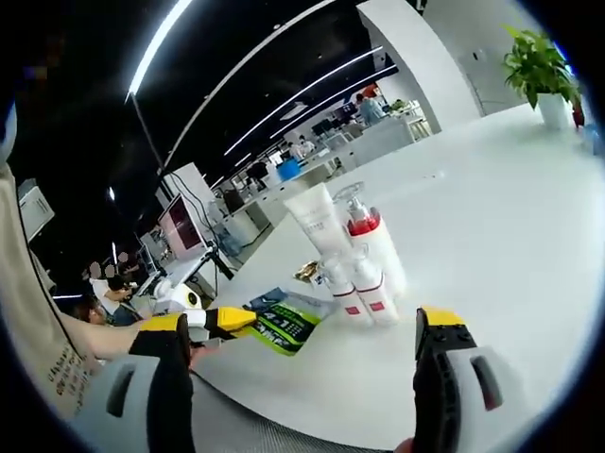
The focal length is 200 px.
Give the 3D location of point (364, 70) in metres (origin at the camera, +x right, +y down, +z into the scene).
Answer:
(1.642, -4.053, 3.813)

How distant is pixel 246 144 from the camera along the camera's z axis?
16.445ft

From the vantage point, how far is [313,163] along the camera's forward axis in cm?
301.5

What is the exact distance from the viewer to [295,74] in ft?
10.00

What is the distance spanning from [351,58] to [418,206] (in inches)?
181.26

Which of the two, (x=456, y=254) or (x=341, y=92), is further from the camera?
(x=341, y=92)

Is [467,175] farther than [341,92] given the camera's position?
No

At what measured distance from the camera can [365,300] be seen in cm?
19.5

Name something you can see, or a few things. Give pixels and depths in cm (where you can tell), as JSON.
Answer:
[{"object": "white table", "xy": [492, 217]}, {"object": "tall white tube", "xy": [318, 218], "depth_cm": 23.7}, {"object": "green leaflet", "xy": [284, 326], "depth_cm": 21.3}, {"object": "potted plant", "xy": [539, 60]}]

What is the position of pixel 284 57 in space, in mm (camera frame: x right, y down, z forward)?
(-282, -2747, 2361)

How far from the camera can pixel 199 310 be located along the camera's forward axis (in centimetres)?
21.1

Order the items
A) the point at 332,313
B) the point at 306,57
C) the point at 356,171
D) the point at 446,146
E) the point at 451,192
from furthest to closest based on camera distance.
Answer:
the point at 306,57, the point at 356,171, the point at 446,146, the point at 451,192, the point at 332,313

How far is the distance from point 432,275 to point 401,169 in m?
0.56

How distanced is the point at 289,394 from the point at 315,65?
14.440 feet

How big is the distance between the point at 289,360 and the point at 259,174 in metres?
3.84

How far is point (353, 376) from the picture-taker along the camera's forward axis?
17.5 cm

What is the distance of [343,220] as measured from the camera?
229mm

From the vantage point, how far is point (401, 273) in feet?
0.78
